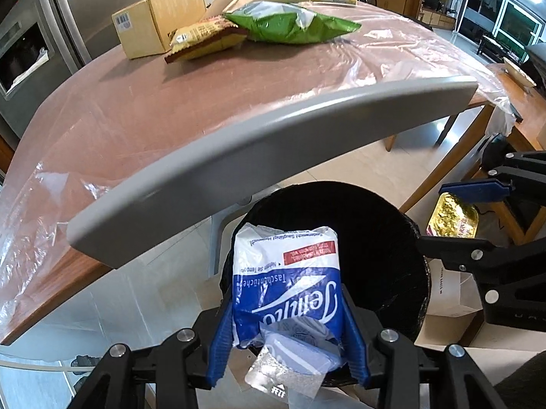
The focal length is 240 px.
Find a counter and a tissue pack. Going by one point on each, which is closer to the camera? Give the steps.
Counter: at (142, 111), depth ~ 12.5 cm
Tissue pack: at (284, 287), depth ~ 9.5 cm
Compare the depths: 9.5 < 12.5
Answer: tissue pack
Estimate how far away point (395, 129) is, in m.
0.128
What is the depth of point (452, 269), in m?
0.112
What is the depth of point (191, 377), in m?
0.060
